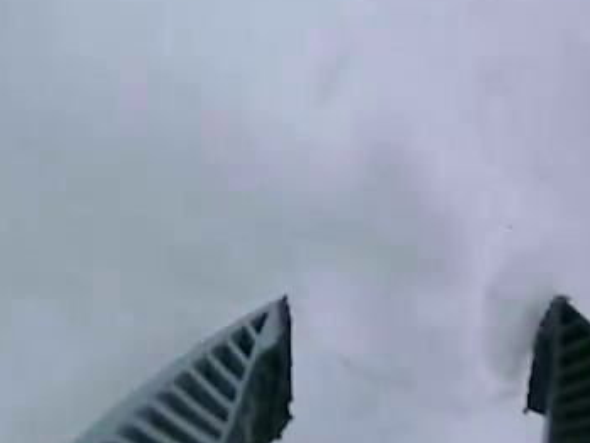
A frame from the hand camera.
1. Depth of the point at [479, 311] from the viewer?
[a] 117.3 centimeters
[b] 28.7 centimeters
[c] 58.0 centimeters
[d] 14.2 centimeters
[d]
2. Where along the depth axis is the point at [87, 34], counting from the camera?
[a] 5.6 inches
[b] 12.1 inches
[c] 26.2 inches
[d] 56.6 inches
[a]
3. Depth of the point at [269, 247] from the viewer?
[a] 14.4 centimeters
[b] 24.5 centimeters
[a]
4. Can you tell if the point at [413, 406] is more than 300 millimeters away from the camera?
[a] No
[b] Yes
[a]
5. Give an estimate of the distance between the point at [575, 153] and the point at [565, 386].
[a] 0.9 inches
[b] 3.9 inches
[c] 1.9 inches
[c]
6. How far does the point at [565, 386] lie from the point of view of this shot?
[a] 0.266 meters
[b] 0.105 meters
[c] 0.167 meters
[b]
